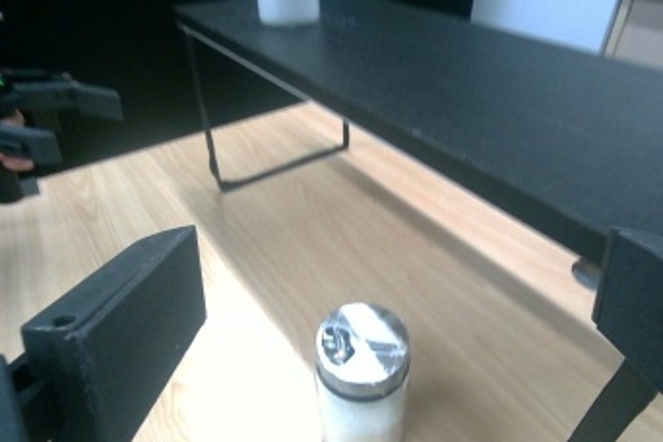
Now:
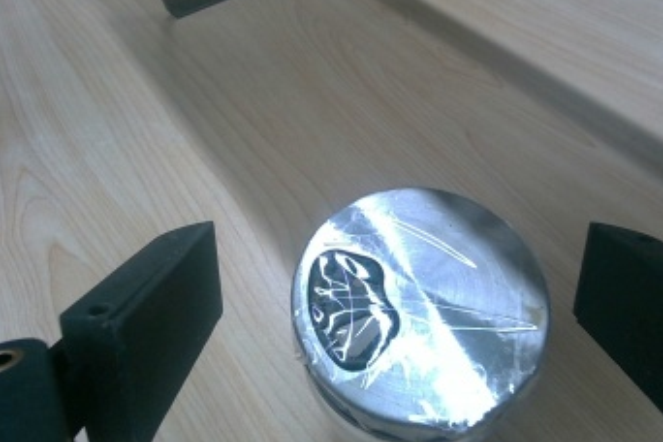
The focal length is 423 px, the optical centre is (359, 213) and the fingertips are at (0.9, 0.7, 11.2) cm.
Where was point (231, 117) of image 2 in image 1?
[261, 259]
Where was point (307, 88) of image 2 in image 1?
[310, 241]
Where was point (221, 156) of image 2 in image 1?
[255, 282]
